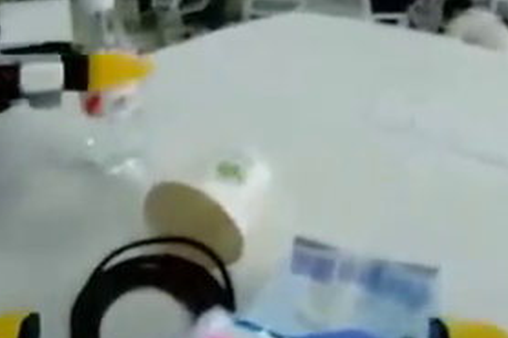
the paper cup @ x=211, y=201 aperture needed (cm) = 6.1
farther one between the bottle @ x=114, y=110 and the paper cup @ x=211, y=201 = bottle
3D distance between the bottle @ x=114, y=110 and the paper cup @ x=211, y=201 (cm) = 15.0
